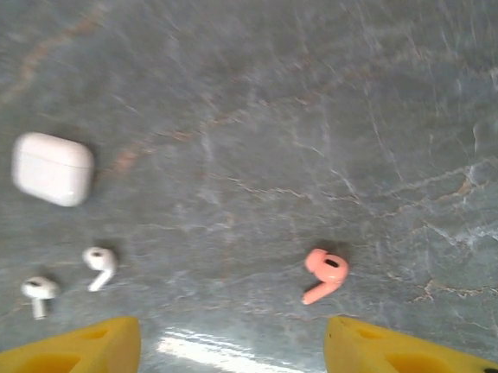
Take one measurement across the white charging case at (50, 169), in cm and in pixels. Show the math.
Real size ≈ 4.4 cm
Opposite edges: (42, 199), (60, 138)
Apparent size = √((60 - 42)² + (199 - 138)²) = 64 px
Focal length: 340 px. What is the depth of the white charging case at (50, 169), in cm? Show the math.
Distance = focal length × real size / apparent size = 340 × 4.4 / 64 = 23.4 cm
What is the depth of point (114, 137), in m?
0.227
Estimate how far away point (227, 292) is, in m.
0.203
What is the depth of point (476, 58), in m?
0.153
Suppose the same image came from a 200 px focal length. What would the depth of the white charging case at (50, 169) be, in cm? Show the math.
Distance = focal length × real size / apparent size = 200 × 4.4 / 64 = 13.8 cm
